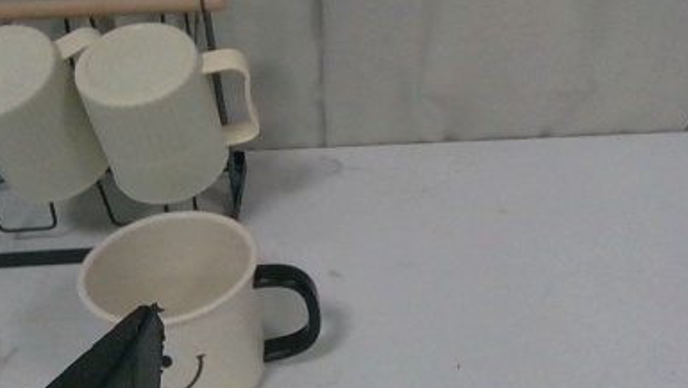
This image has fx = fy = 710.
<question>Quick one: depth of the rack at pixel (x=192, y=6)? Use a full sentence.</question>
<answer>In camera coordinates, the rack has a depth of 18.9 inches.</answer>
<question>From the wrist camera, does the rack show up left or right of the gripper? Use a full sentence.</question>
<answer>To center on the rack, the arm must translate left.</answer>
<question>Approach-axis distance from fingertips to the cup at pixel (x=188, y=265), please. Use a full sentence.</question>
<answer>Moving straight along its axis, the tool tip reaches the level of the cup at pixel (x=188, y=265) after 10.2 inches.</answer>
<question>Left/right offset of the cup at pixel (x=188, y=265) with respect to the end effector? Use a full sentence.</question>
<answer>Measured sideways from the fingers, the position of the cup at pixel (x=188, y=265) is 4.5 inches to the left.</answer>
